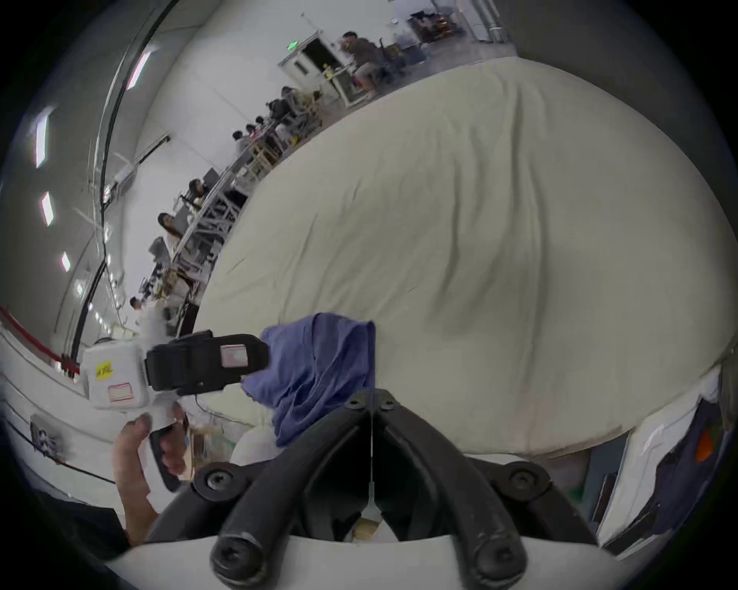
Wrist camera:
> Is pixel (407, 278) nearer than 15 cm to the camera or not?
No.
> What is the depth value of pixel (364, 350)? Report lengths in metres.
The camera is 0.297 m from pixel (364, 350).
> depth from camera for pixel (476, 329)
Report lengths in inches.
About 9.3 in.
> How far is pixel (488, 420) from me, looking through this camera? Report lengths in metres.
Roughly 0.190 m from the viewpoint.
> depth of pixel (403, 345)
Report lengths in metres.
About 0.281 m from the camera.
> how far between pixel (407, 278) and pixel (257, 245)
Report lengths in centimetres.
Best guess: 63.9 cm.
